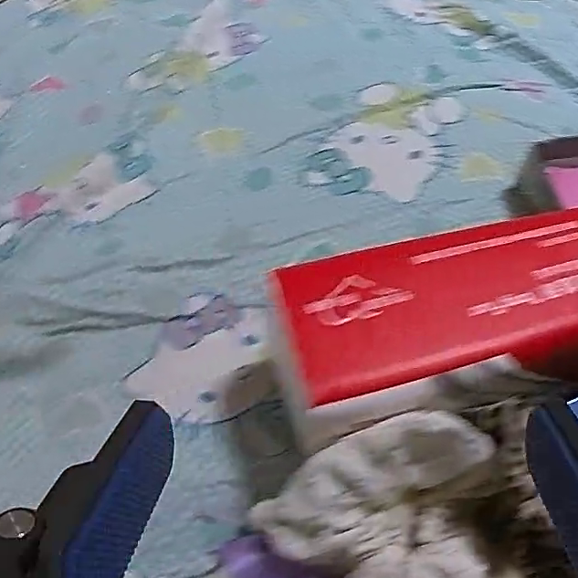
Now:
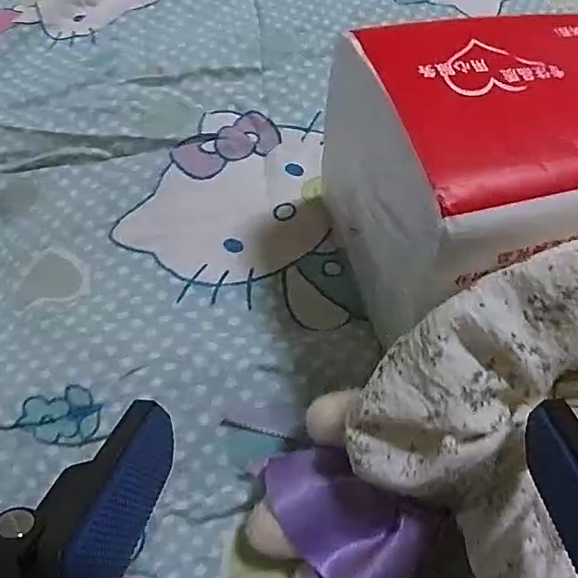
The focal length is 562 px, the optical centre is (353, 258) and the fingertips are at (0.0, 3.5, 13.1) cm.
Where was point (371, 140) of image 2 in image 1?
[283, 343]
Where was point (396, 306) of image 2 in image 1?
[305, 447]
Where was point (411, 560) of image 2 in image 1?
out of view
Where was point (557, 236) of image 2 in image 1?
[394, 411]
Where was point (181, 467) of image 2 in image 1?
[170, 546]
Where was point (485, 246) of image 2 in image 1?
[347, 419]
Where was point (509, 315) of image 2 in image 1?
[356, 461]
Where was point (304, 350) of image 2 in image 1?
[254, 470]
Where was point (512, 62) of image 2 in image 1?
[376, 292]
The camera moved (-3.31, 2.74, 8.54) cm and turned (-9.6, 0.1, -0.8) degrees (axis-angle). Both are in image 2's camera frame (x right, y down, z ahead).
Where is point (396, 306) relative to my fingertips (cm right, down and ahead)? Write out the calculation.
In image 1: (305, 447)
Lens distortion: small
Without the rotation = (305, 447) rotated by (9.6, -0.1, 0.8) degrees = (304, 346)
Disparity in x = 304 - 396 = -92 px
Pixels from centre = 304 - 353 = -49 px
Depth = (focal length * move right - pixels from centre * move ahead) / disparity = (562 * (-3.31) - (-49) * 8.54) / (-92) = (-1860.22 - (-418.46)) / (-92) = -1441.76 / (-92) = 15.7 cm
Right of the camera = (x - centre x) * depth / focal length = (396 - 353) * 15.7 / 562 = 1.2 cm
Down from the camera = (y - centre y) * depth / focal length = (306 - 258) * 15.7 / 562 = 1.3 cm
From the fingertips = (right, down, depth) - fingertips = (1.2, 1.3, 15.7) - (0.0, 3.5, 13.1) = (1.2, -2.2, 2.6) cm
Between the fingers? no
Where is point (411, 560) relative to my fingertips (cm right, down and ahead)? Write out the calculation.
In image 1: out of view, so can't triangulate
Depth by eye: about 13.9 cm
Right of the camera: about 1.6 cm
Down from the camera: about 8.3 cm
From the fingertips = (right, down, depth) - fingertips = (1.6, 8.3, 13.9) - (0.0, 3.5, 13.1) = (1.6, 4.8, 0.8) cm
Between the fingers? no
